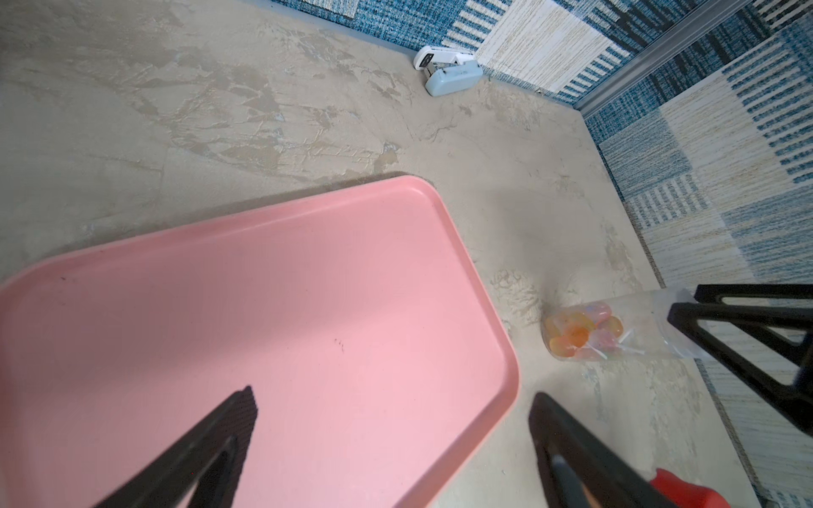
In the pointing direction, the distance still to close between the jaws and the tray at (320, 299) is 109 mm.
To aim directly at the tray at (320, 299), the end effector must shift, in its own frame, down.
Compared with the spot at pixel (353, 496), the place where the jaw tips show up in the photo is higher.
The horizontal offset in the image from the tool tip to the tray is 54 mm left.
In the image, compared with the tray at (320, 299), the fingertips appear lower.
